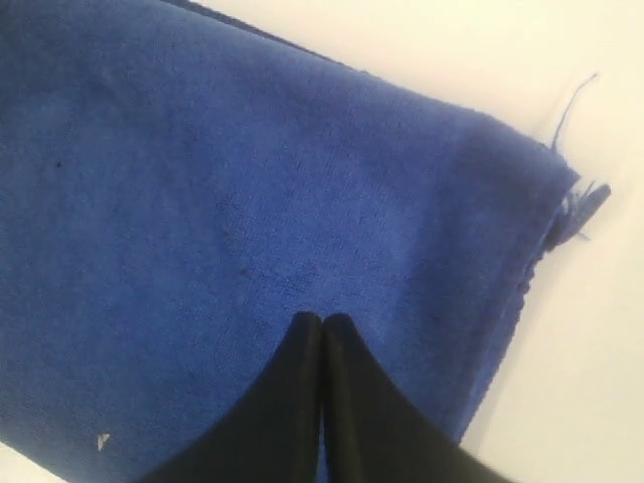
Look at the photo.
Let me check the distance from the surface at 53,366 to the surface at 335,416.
141 mm
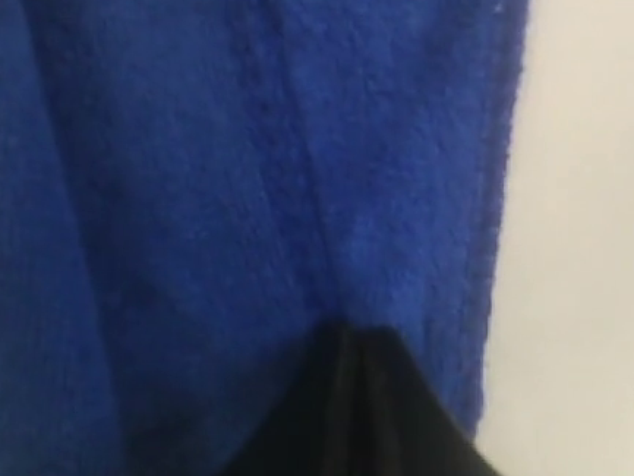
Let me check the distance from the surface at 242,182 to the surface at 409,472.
51 mm
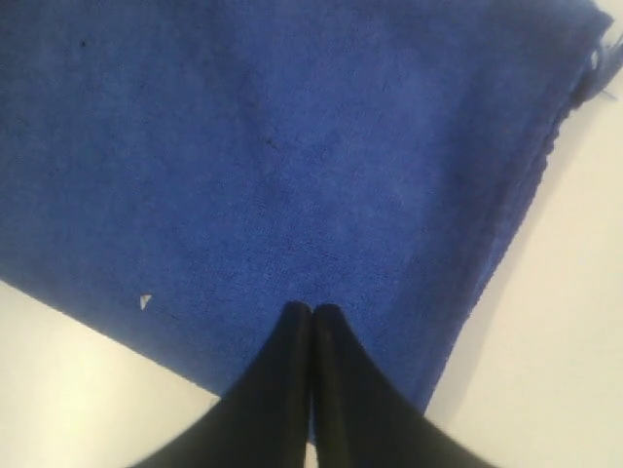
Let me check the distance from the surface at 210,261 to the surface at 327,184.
53 mm
